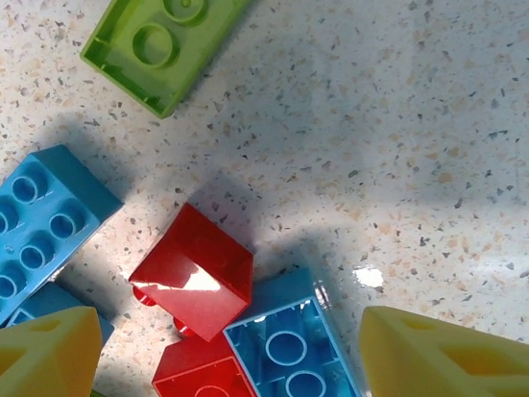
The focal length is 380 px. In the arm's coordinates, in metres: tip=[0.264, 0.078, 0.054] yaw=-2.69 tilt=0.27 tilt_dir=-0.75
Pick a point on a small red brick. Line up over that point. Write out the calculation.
Small red brick: pixel (193, 283)
Going straight down, the gripper lands at: (233, 295)
Offset right in the picture ~ -0.011 m
Offset up in the picture ~ 0.004 m
Picture right, in the arm's axes = (cos(yaw), sin(yaw)) = (cos(-2.69), sin(-2.69)) = (-0.900, -0.436)
Picture up, in the arm's axes = (-sin(yaw), cos(yaw)) = (0.436, -0.900)
Move = offset right * picture right + offset up * picture up = -0.011 * (-0.900, -0.436) + 0.004 * (0.436, -0.900) = (0.012, 0.001) m
New position = tip + move = (0.264, 0.078) + (0.012, 0.001) = (0.276, 0.079) m
Distance to move = sqrt(0.012**2 + 0.001**2) = 0.012 m
Lined up to begin with (within 0.02 m)? 0.012 < 0.02, so yes
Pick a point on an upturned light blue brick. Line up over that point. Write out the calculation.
Upturned light blue brick: pixel (294, 359)
Going straight down, the gripper lands at: (233, 295)
Offset right in the picture ~ 0.019 m
Offset up in the picture ~ -0.028 m
Picture right, in the arm's axes = (cos(yaw), sin(yaw)) = (cos(-2.69), sin(-2.69)) = (-0.900, -0.436)
Picture up, in the arm's axes = (-sin(yaw), cos(yaw)) = (0.436, -0.900)
Move = offset right * picture right + offset up * picture up = 0.019 * (-0.900, -0.436) + (-0.028) * (0.436, -0.900) = (-0.029, 0.017) m
New position = tip + move = (0.264, 0.078) + (-0.029, 0.017) = (0.235, 0.095) m
Distance to move = sqrt((-0.029)**2 + 0.017**2) = 0.034 m
Lined up to begin with (within 0.02 m)? 0.034 >= 0.02, so no
